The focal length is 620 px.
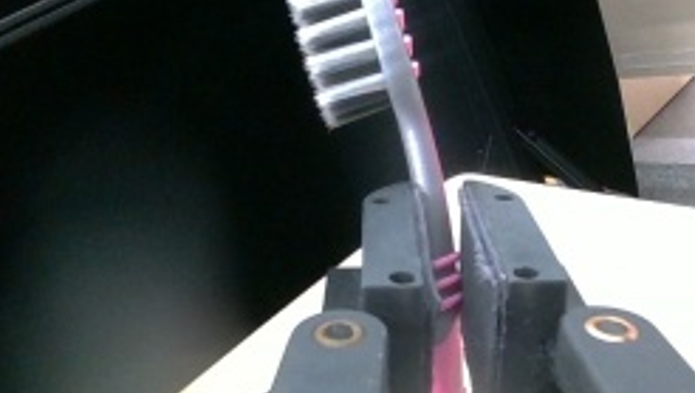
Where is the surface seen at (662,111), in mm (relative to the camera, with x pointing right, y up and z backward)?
(991, 267, -1872)

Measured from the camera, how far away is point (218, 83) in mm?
1274

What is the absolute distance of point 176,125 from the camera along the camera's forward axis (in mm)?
1243

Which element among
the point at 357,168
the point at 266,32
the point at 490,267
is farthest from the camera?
the point at 357,168

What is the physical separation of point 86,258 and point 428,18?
2.945ft

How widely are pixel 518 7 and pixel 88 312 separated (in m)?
1.080

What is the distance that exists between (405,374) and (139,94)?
1213 mm

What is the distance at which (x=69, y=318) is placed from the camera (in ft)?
3.917

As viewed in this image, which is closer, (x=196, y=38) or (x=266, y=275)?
(x=196, y=38)

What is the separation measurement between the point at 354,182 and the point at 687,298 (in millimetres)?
1123

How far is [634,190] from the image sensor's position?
139.3 cm

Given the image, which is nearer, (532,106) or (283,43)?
(283,43)

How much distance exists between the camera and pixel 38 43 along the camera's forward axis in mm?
1110

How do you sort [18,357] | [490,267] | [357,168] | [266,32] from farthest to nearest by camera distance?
[357,168], [266,32], [18,357], [490,267]

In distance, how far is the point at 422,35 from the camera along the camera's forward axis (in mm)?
1444

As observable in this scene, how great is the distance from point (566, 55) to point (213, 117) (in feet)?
2.483

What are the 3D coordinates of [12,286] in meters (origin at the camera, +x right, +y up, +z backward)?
(-0.603, -0.164, -1.142)

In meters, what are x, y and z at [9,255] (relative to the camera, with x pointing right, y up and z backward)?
(-0.604, -0.107, -1.134)

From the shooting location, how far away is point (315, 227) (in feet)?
4.668

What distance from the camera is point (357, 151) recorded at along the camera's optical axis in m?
1.450

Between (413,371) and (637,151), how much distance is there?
6.205ft

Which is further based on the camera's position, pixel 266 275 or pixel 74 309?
pixel 266 275

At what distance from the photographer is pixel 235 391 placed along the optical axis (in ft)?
1.652
